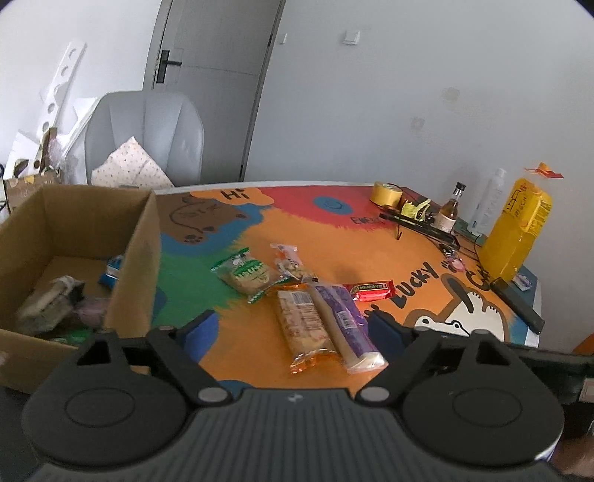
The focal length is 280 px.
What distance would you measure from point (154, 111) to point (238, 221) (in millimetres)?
773

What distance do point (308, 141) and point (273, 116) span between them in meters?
0.445

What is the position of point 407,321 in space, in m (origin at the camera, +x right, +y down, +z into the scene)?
(0.149, 0.097, 0.336)

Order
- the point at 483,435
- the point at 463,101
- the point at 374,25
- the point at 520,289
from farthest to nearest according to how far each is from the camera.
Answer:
the point at 374,25 > the point at 463,101 > the point at 520,289 > the point at 483,435

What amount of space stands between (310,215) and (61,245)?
0.436m

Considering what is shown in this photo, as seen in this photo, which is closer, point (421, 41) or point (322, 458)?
point (322, 458)

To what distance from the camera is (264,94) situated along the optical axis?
5.899ft

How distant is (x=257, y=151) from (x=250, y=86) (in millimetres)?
507

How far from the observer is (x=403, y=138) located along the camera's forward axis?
102.3 centimetres

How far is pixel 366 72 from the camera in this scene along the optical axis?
109.2cm

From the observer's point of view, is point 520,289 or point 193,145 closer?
point 520,289

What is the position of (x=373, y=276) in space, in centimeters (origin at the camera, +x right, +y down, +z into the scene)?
(12.0, 4.3, 40.9)

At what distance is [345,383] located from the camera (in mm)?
240

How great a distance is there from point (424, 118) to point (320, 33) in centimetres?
89.0

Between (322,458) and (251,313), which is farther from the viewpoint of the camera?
(251,313)

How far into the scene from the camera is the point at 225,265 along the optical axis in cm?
31.7

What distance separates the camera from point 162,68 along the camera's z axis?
1.341 meters

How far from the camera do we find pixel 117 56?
110.9 centimetres

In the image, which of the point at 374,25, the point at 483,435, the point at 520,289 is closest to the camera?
the point at 483,435

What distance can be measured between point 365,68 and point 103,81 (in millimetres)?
1519

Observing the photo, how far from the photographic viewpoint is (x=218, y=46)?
4.769 ft

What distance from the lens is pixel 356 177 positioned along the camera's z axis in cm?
126.7

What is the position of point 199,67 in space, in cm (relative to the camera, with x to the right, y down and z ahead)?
(-63.5, -120.8, 148.0)
